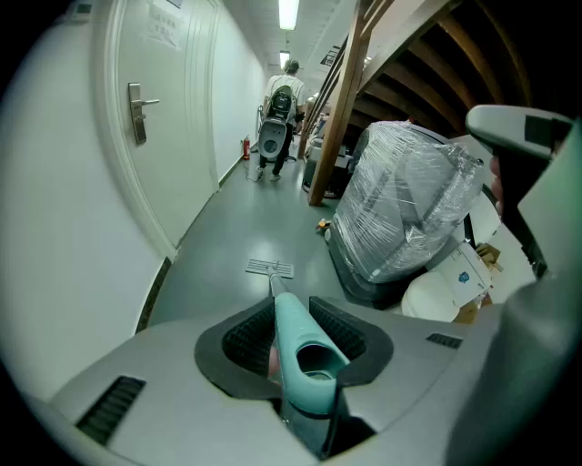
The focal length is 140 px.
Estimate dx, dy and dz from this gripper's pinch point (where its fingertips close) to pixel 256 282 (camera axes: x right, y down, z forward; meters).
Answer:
(-0.276, 0.365, 0.962)

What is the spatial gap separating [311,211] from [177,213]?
1.56 metres

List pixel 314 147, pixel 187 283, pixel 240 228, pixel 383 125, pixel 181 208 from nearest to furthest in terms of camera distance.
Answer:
pixel 383 125
pixel 187 283
pixel 181 208
pixel 240 228
pixel 314 147

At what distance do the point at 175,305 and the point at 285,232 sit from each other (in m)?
1.23

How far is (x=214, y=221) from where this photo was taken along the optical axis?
1.47m

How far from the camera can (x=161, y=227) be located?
2.808 ft

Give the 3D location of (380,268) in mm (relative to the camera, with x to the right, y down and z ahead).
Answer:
(602, 248, 797)

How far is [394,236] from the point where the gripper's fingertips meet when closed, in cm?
82.9

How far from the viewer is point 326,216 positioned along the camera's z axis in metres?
1.84

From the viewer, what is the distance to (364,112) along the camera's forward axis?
1.21 meters

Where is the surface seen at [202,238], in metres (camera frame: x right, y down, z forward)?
(-0.897, 0.075, 1.275)

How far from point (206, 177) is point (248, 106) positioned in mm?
2215

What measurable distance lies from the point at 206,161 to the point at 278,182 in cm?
124.6

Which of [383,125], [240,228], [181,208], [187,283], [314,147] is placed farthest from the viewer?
[314,147]

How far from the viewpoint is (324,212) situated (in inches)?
74.27

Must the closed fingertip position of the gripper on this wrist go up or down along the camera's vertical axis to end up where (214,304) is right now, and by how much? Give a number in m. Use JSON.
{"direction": "down", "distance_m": 0.489}

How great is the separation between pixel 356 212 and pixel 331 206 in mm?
1097

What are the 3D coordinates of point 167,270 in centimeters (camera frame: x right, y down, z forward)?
(-106.6, 34.3, 94.7)

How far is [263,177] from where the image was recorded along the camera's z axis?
2420mm

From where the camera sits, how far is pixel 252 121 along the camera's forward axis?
287.3 centimetres

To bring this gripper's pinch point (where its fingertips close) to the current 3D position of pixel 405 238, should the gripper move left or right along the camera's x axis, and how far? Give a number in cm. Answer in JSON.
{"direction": "right", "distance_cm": 63.7}

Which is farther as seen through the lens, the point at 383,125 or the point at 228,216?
the point at 228,216

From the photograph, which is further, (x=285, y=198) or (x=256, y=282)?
(x=285, y=198)

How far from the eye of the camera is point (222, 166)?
6.355ft

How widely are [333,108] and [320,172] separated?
745mm

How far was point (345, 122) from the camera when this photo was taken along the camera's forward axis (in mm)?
1169

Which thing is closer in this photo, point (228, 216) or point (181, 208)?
point (181, 208)
